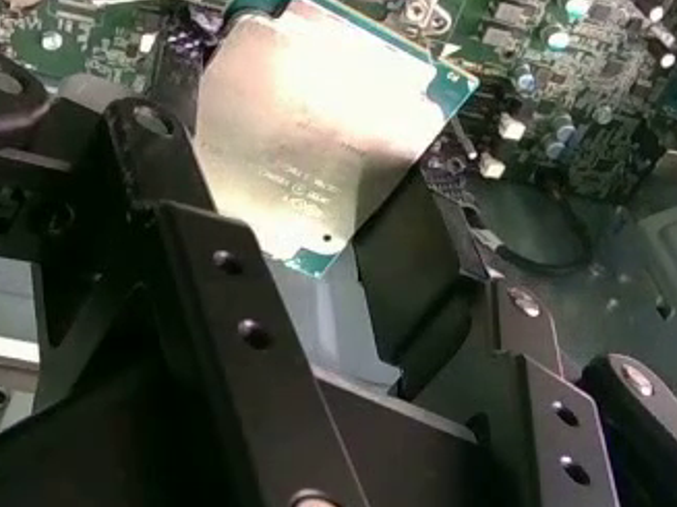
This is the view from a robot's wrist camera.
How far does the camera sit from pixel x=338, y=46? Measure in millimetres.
approximately 138 mm
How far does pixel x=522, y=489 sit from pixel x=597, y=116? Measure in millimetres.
approximately 292 mm
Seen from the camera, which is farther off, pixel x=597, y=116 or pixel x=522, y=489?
pixel x=597, y=116
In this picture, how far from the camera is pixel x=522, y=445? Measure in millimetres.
approximately 92 mm
